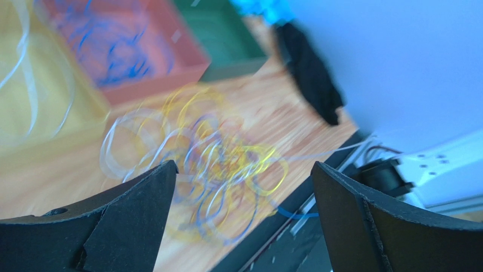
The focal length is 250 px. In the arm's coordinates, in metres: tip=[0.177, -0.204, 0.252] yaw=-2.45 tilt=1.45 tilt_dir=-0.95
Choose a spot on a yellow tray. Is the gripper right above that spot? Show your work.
Yellow tray: at (42, 146)
Going straight down, the gripper lands at: (153, 234)
Gap right in the picture ≈ -0.147 m
Gap up in the picture ≈ 0.074 m
Picture right, in the arm's axes = (cos(yaw), sin(yaw)) = (cos(-2.45), sin(-2.45)) = (-0.770, -0.638)
Picture up, in the arm's axes = (-sin(yaw), cos(yaw)) = (0.638, -0.770)
Move = gap right · picture right + gap up · picture up = -0.147 · (-0.770, -0.638) + 0.074 · (0.638, -0.770) = (0.160, 0.037) m
Goal = tip + move = (0.177, -0.204) + (0.160, 0.037) = (0.337, -0.167) m
Distance to move = √(0.160² + 0.037²) = 0.164 m
Lined up (within 0.02 m)? 0.164 ≥ 0.02, so no
